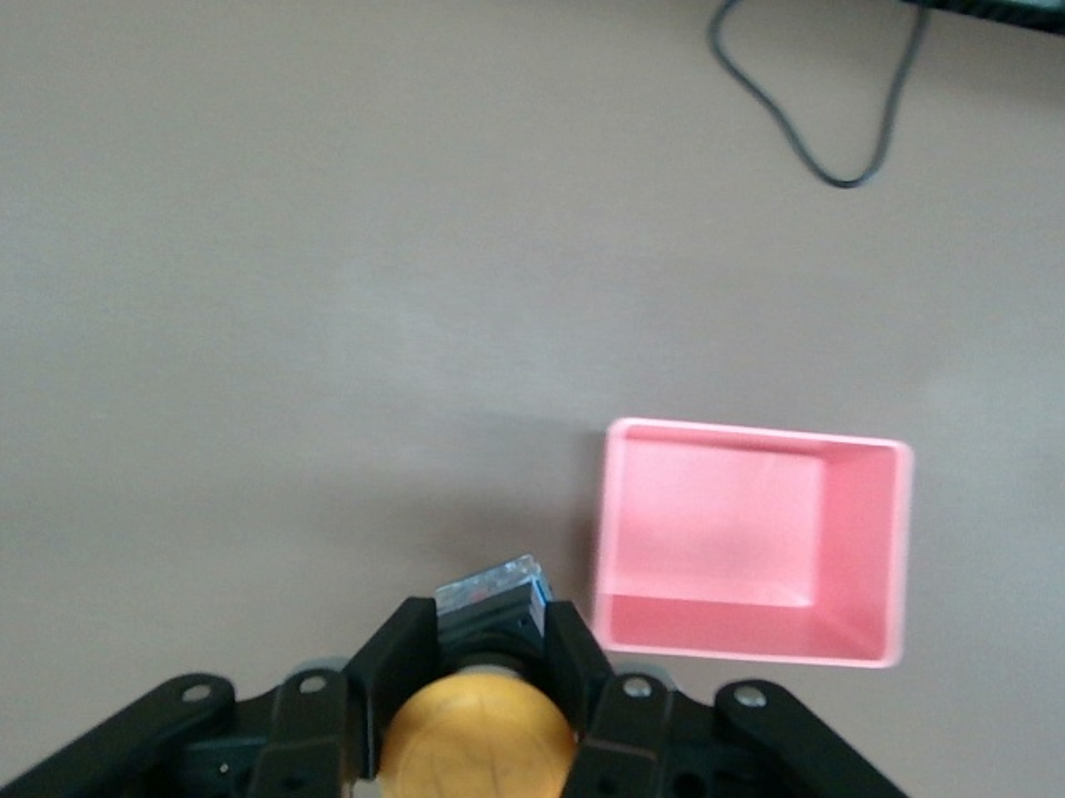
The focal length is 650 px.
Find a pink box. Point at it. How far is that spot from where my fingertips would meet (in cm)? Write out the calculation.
Where the fingertips would meet: at (494, 635), depth ≈ 16.4 cm
Pink box: at (752, 541), depth ≈ 37.2 cm
Ahead = object depth − fingertip depth = 37.2 − 16.4 = 20.8 cm
Right of the fingertips ≈ 13.6 cm
Down from the fingertips ≈ 2.1 cm
Straight-line distance = √(ahead² + right² + down²) = √(20.8² + 13.6² + 2.1²) = 24.9 cm
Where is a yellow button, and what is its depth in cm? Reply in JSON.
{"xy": [478, 732], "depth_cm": 11.6}
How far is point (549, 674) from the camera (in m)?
0.144
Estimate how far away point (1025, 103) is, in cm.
39.3
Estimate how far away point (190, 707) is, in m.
0.105
